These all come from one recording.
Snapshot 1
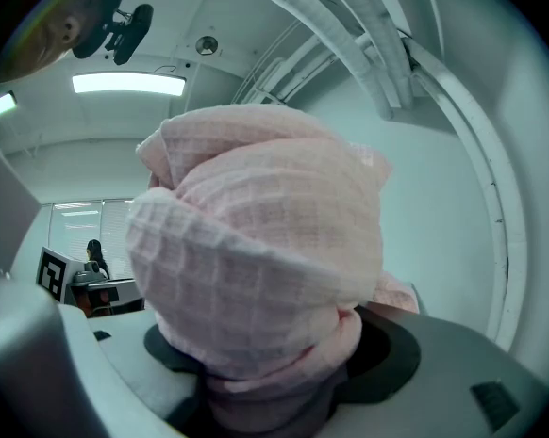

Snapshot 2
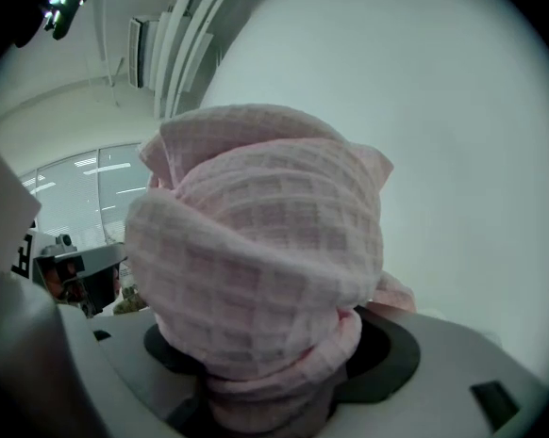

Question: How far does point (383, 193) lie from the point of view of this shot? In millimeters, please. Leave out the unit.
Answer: 302

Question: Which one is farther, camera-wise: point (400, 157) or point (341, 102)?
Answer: point (341, 102)

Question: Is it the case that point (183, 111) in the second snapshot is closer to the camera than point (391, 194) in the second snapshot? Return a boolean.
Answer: false

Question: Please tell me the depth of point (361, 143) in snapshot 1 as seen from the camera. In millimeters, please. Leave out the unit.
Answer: 985

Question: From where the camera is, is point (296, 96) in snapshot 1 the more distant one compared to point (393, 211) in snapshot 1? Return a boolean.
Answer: true

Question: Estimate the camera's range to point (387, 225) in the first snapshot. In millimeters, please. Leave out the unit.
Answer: 859

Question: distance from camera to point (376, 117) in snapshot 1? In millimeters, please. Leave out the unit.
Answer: 862

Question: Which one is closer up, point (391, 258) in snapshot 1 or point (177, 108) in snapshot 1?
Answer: point (391, 258) in snapshot 1

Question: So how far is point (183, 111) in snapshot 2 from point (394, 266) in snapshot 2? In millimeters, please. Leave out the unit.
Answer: 2616

